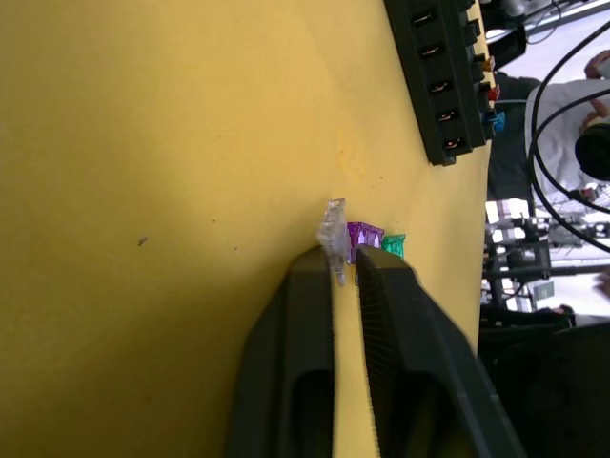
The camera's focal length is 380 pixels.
<question>What is the true 3D distance from the spot at pixel (329, 114) to the spot at pixel (190, 145)?</question>
<answer>2 inches.</answer>
<question>how far away is the spot at pixel (456, 40) from the camera in this shot</question>
<answer>7 inches.</answer>
<question>Can you measure the spot at pixel (251, 229) to the spot at pixel (456, 40)?</question>
<answer>6 inches.</answer>
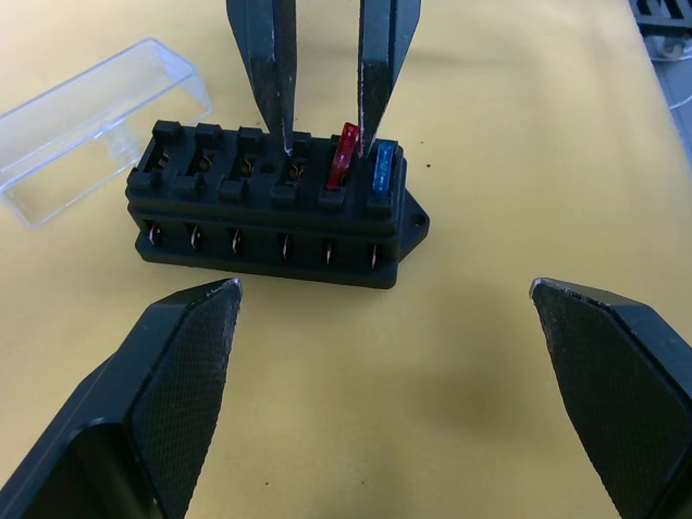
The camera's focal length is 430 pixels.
<question>What is the true 3D distance from the spot at pixel (453, 373) to the spot at pixel (333, 263)?</question>
<answer>2 inches.</answer>
<question>how far away is the spot at pixel (529, 49) from the camera in this shot</question>
<answer>9 inches.</answer>
<question>Can you measure the spot at pixel (405, 428) to the spot at pixel (529, 49)?</question>
<answer>8 inches.</answer>
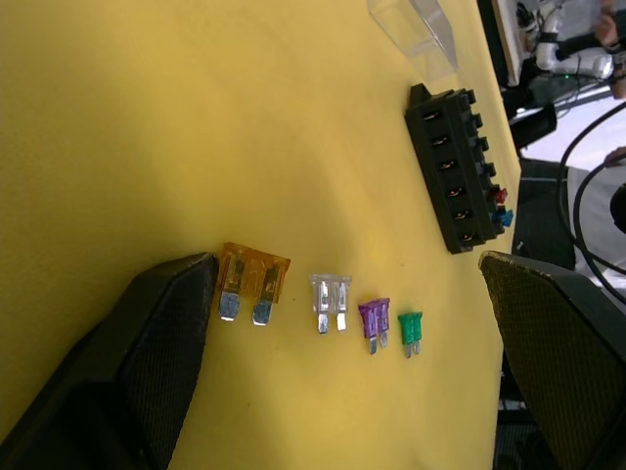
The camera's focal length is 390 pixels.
<question>What is the true 3D distance from the spot at pixel (556, 324) to the spot at pixel (356, 117)?</question>
<answer>5 inches.</answer>
<question>how far away is the spot at pixel (204, 102) from the camera in this shot</question>
<answer>4 inches.</answer>
<question>Can you measure the spot at pixel (156, 449) to the spot at pixel (40, 148)?</question>
<answer>2 inches.</answer>
